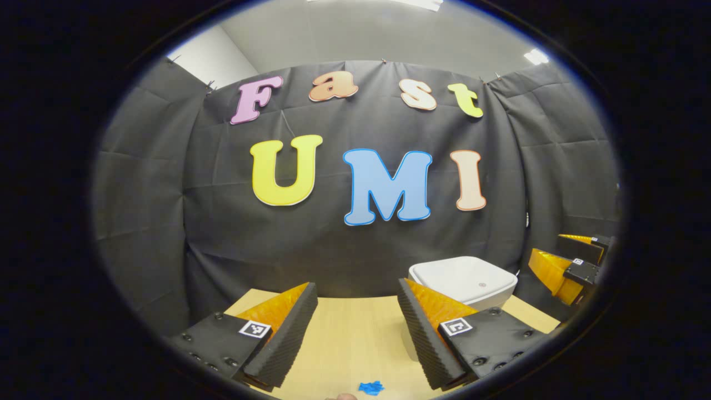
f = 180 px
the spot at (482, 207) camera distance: 56.4 cm
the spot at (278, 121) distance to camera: 56.7 cm
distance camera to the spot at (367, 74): 54.1 cm
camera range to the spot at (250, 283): 60.4 cm
